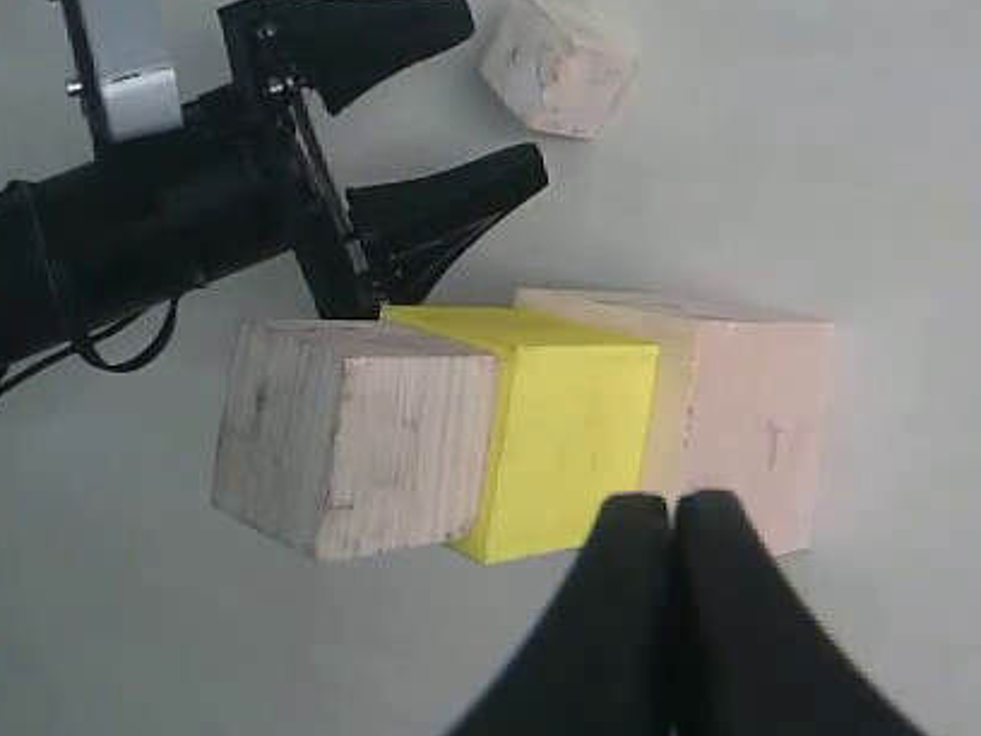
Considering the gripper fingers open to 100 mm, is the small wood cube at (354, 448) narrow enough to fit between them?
Yes
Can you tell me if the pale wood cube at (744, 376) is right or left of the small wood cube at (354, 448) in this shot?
right
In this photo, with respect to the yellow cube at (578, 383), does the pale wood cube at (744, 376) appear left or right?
right
